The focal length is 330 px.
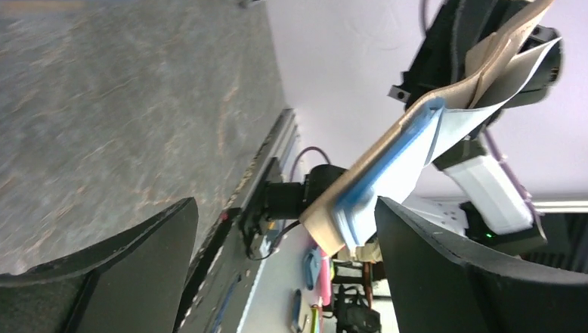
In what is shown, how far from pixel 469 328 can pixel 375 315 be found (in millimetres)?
4226

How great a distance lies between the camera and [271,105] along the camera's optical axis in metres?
0.645

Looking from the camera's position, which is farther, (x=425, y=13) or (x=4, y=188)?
(x=425, y=13)

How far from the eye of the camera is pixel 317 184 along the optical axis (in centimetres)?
50.6

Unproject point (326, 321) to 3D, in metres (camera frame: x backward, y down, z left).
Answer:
(-3.936, 1.858, -0.393)

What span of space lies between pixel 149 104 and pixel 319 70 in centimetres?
48.4

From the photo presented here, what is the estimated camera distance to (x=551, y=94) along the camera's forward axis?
624mm

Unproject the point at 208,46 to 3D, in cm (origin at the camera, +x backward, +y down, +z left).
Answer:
(-41.0, -15.1, 10.8)

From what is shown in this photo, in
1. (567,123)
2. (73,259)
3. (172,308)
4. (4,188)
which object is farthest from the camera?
(567,123)

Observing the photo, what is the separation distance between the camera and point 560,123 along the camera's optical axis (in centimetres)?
65.2

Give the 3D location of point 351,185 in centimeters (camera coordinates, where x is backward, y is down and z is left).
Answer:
(-18.5, 1.0, -3.2)

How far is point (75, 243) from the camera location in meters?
0.219

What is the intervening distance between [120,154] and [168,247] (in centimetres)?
18.3

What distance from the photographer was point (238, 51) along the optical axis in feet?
1.640

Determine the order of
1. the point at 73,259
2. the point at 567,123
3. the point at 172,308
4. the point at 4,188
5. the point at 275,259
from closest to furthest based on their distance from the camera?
the point at 73,259 < the point at 172,308 < the point at 4,188 < the point at 275,259 < the point at 567,123

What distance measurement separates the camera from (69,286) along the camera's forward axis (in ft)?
0.203

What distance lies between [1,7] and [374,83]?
63.7 centimetres

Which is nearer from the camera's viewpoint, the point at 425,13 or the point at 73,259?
the point at 73,259

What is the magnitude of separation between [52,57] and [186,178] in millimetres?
169

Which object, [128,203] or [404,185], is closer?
[404,185]

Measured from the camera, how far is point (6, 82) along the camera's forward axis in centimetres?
18.3

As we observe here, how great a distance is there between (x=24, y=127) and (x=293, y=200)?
1.235 ft

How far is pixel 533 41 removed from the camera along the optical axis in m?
0.240
